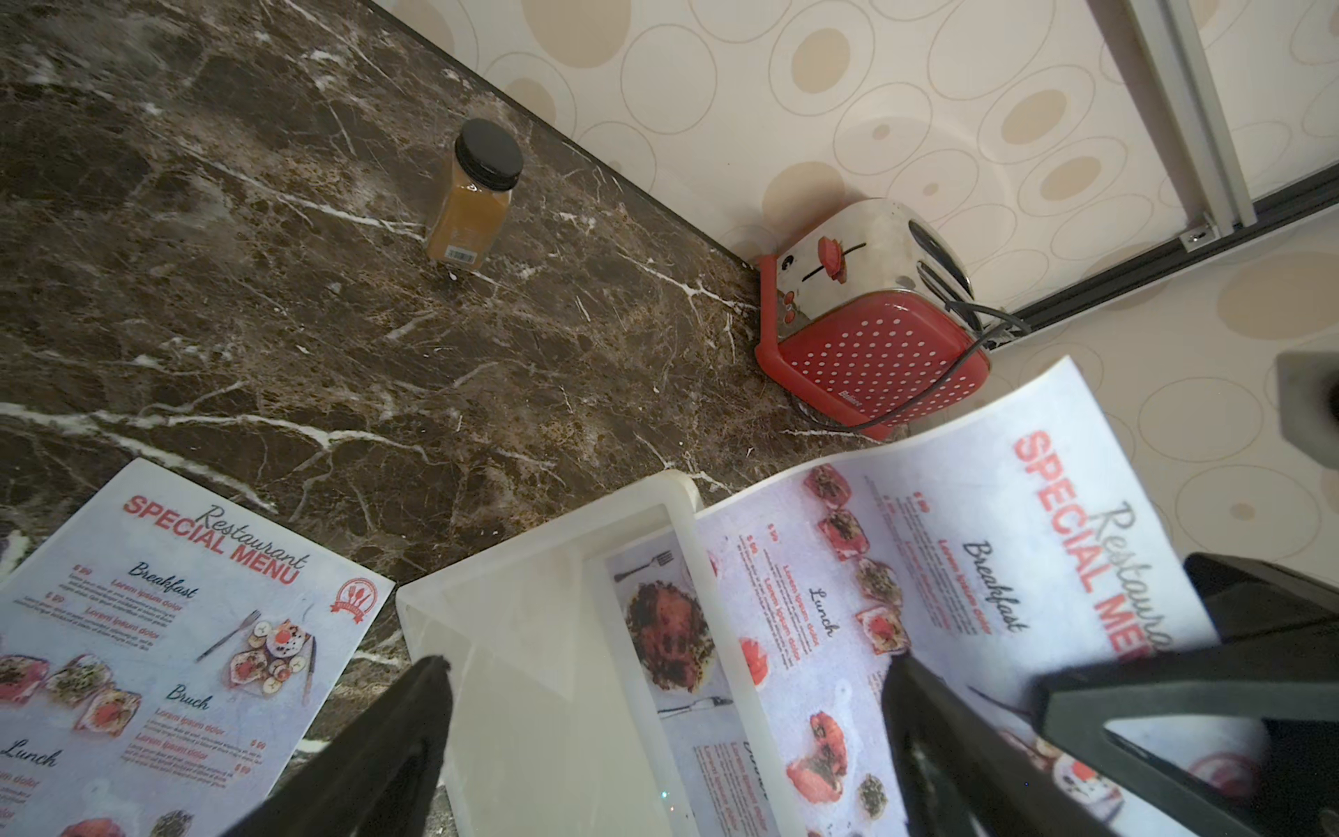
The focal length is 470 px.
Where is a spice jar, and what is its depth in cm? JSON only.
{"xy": [485, 161], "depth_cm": 30.5}
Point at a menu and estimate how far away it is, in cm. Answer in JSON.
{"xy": [183, 623], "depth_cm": 23.1}
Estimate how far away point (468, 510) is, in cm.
33.0
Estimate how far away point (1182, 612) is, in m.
0.127
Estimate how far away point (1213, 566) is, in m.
0.160
